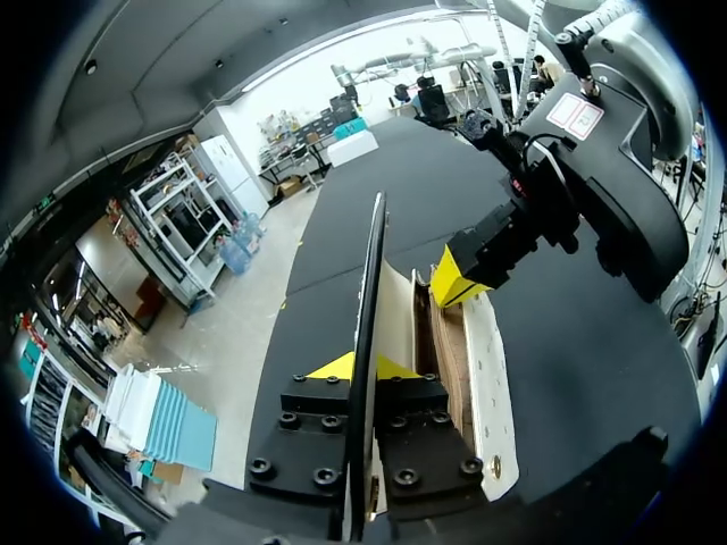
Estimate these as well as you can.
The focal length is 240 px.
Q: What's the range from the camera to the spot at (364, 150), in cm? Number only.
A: 137.9
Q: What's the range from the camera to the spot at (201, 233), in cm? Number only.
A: 308.7
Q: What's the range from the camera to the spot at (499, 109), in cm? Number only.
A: 147.6
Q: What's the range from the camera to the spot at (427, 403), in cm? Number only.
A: 7.3
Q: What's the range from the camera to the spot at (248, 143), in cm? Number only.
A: 465.9
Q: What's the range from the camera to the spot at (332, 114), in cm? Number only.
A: 427.8
